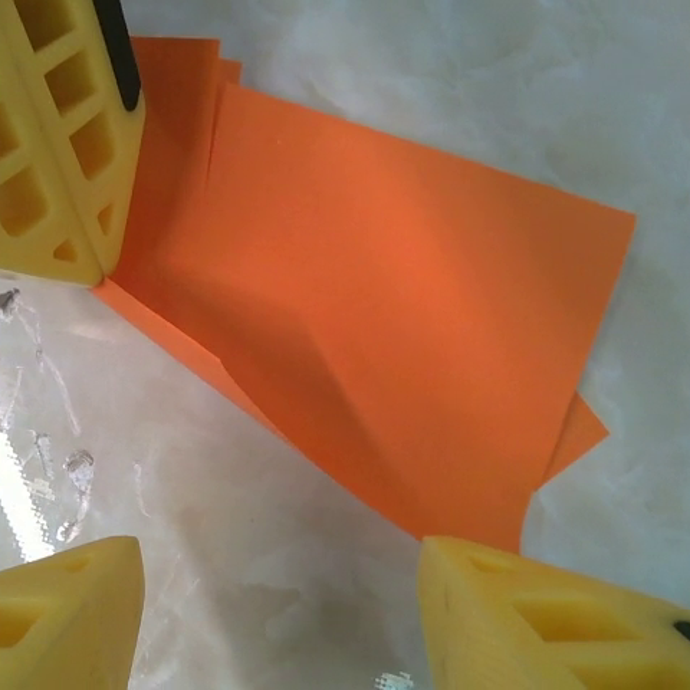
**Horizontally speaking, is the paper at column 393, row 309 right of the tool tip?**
Yes.

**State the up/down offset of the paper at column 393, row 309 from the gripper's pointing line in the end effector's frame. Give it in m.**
Up by 0.020m.

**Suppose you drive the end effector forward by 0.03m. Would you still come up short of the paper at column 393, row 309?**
Yes.

